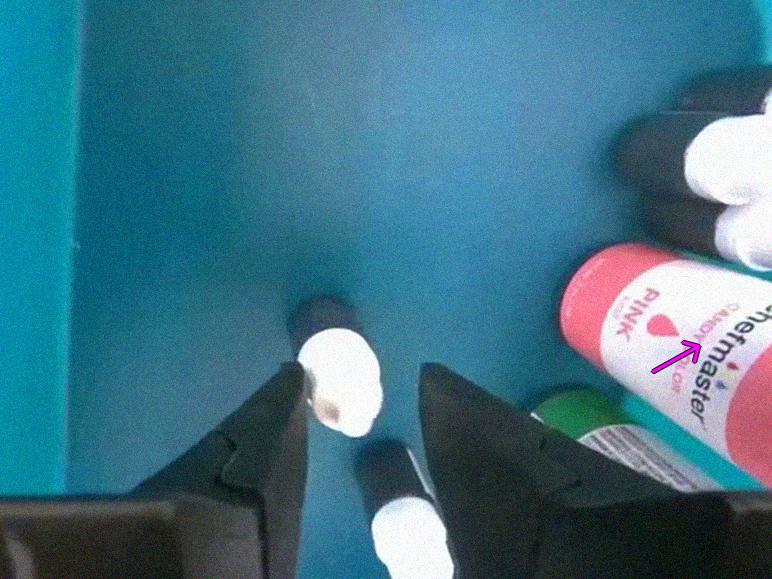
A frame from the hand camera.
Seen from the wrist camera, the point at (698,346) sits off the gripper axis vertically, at 1.0 cm up.
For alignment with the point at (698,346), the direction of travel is right.
